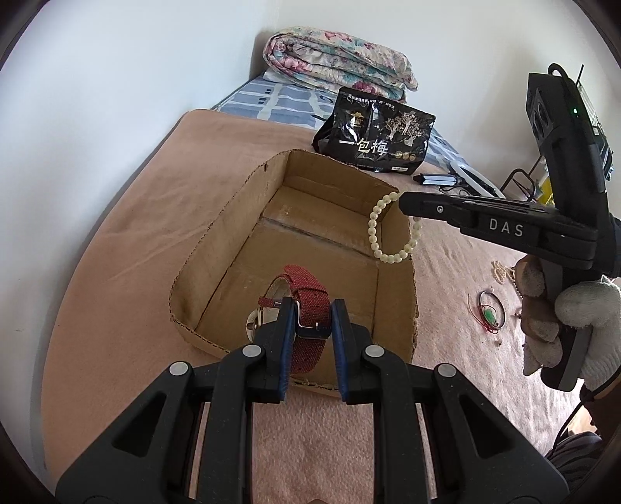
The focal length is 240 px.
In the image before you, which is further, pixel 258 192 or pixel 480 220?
pixel 258 192

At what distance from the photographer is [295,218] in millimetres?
295

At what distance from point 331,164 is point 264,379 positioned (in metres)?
0.286

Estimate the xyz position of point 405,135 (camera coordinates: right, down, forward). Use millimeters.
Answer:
(190, -221, 425)

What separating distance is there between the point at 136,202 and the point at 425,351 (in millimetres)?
395

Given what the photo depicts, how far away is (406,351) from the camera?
156mm

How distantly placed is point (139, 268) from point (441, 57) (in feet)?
6.243

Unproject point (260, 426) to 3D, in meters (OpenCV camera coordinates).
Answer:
(-0.040, 0.145, 0.146)

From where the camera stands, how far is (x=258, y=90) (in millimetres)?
767

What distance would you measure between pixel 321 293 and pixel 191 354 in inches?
5.28

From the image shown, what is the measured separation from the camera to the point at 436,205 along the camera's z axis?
151 millimetres

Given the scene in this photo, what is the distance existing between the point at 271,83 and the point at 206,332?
1.082 m

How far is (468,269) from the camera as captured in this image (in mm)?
336

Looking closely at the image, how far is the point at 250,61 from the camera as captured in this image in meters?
0.787

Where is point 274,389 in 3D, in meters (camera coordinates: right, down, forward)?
(-0.011, 0.045, 0.063)

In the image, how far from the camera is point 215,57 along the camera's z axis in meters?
0.454

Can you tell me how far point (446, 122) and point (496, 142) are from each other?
23.84 inches

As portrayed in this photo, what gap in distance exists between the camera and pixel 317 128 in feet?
1.858

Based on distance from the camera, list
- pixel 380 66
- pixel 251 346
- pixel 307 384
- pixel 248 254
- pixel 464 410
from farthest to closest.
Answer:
pixel 380 66, pixel 248 254, pixel 307 384, pixel 251 346, pixel 464 410

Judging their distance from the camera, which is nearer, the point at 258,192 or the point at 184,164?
the point at 258,192

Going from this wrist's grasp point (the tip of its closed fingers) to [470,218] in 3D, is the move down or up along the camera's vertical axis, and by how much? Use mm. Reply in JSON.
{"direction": "up", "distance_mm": 48}

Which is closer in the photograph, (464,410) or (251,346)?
(464,410)

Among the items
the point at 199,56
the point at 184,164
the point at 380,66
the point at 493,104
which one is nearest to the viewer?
the point at 184,164

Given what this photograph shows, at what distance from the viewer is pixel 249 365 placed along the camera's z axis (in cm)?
6.9

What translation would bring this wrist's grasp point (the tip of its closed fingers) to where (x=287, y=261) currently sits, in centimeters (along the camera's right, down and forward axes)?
(-2.5, -1.7, 12.3)

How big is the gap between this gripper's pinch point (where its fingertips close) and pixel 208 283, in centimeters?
10.8

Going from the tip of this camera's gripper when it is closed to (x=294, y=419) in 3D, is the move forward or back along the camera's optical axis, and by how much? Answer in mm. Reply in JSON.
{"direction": "forward", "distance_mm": 25}
